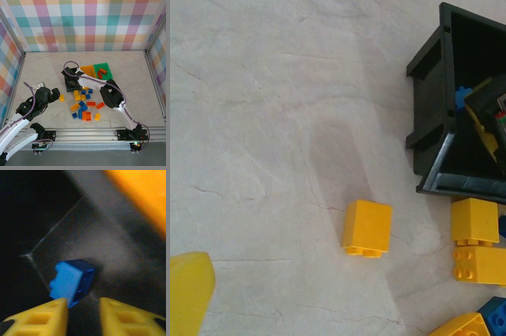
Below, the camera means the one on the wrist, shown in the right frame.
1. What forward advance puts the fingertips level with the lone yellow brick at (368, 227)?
The lone yellow brick at (368, 227): 0.124 meters.
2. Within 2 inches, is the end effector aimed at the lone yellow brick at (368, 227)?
No
